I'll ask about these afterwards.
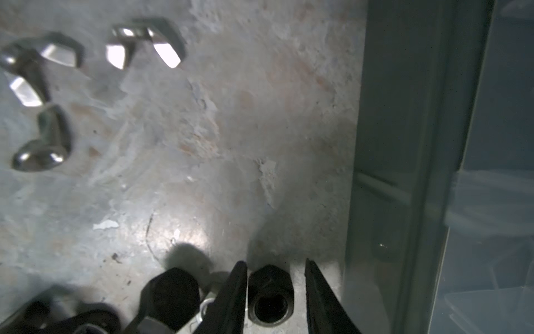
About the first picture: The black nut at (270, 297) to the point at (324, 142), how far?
7.8cm
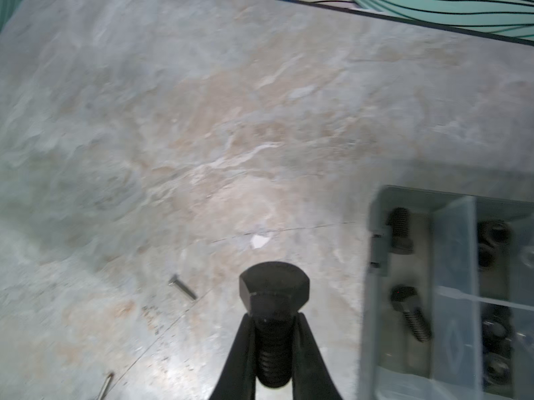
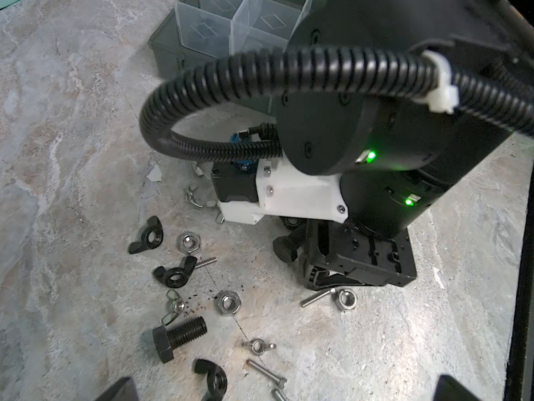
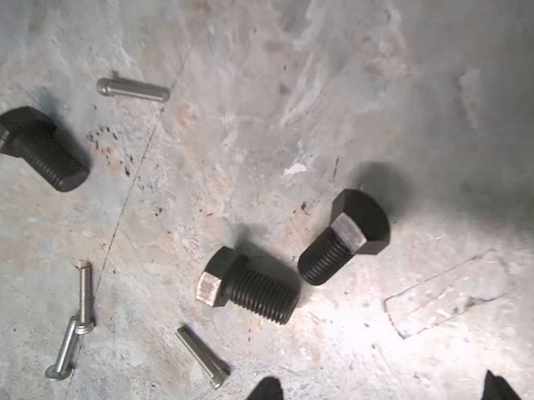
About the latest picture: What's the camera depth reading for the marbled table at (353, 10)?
14.4cm
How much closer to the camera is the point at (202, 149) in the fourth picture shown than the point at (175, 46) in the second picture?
13.4cm
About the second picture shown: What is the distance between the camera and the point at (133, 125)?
30.3cm
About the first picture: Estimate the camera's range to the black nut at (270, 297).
9.5cm
